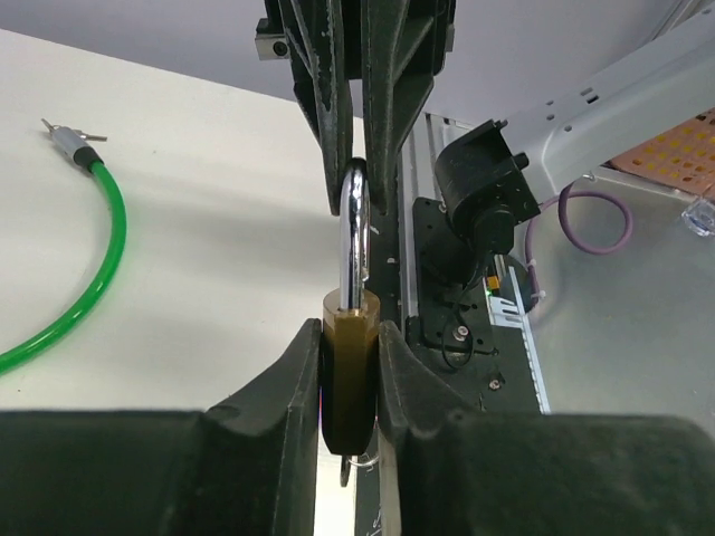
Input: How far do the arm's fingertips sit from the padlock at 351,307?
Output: My estimate: 0.033 metres.
